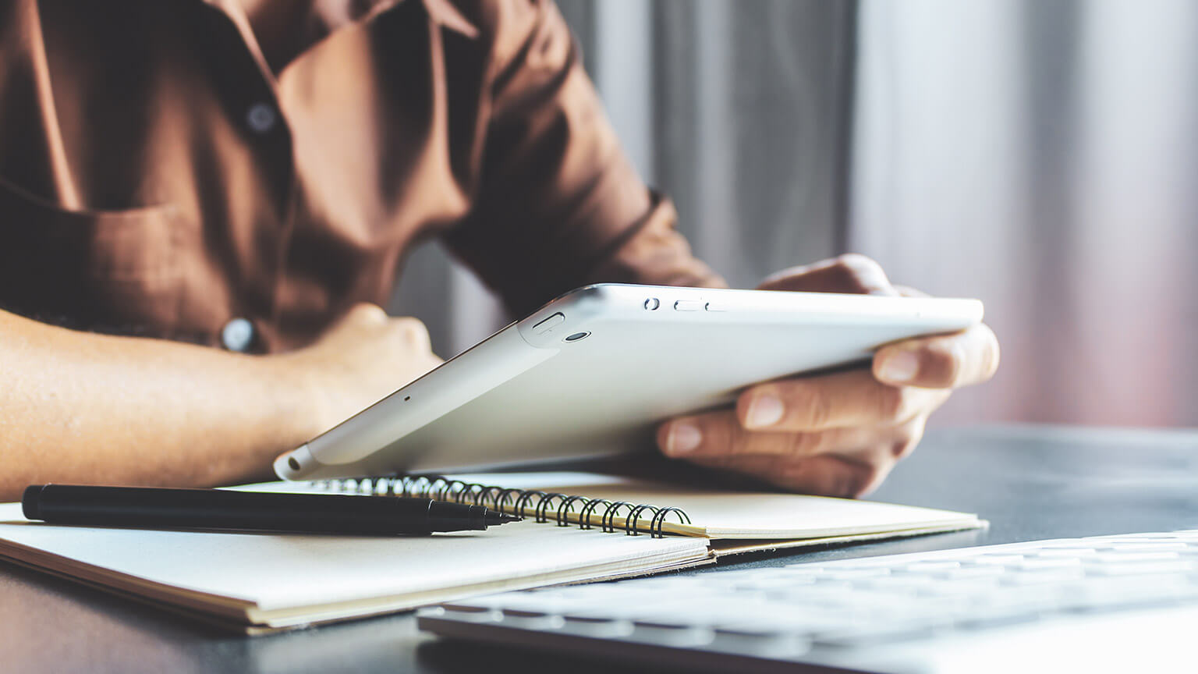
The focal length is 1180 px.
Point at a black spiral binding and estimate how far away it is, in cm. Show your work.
Location: (516, 500)
Edge pixels: (315, 482), (689, 522)
Size in pixels = √((689 - 315)² + (522 - 482)²) = 376 px
True size ≈ 11.8 cm
Depth = focal length · true size / size in pixels = 1180 · 11.8 / 376 = 37.0 cm
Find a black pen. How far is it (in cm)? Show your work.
Location: (252, 510)
Edge pixels: (22, 502), (518, 517)
Size in pixels = √((518 - 22)² + (517 - 502)²) = 496 px
True size ≈ 13.8 cm
Depth = focal length · true size / size in pixels = 1180 · 13.8 / 496 = 32.8 cm
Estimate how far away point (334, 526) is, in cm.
32.2
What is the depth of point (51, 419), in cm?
42.1
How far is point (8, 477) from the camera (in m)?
0.407
